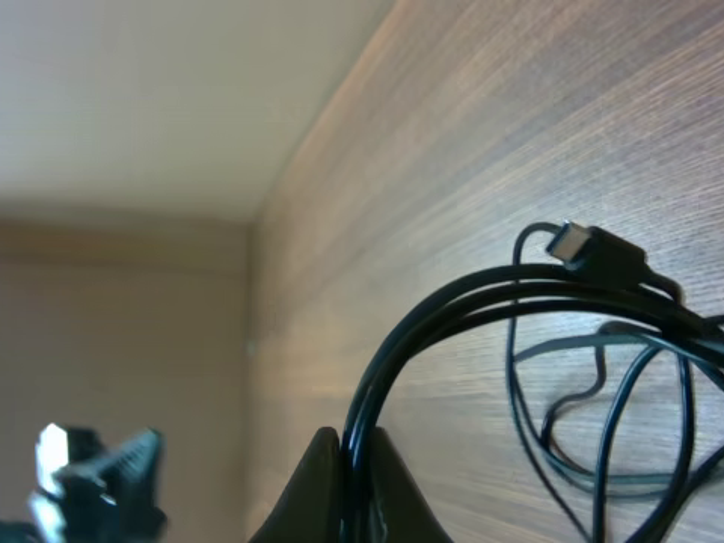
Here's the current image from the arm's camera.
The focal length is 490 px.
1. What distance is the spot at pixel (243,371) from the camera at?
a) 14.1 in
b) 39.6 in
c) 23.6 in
b
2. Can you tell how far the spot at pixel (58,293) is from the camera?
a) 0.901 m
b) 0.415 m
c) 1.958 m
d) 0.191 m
a
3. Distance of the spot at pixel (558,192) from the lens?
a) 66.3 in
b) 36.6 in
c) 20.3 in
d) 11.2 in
d
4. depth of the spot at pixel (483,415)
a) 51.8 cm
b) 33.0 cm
b
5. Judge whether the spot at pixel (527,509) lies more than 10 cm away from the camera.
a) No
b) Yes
b
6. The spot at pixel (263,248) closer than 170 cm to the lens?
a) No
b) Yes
b
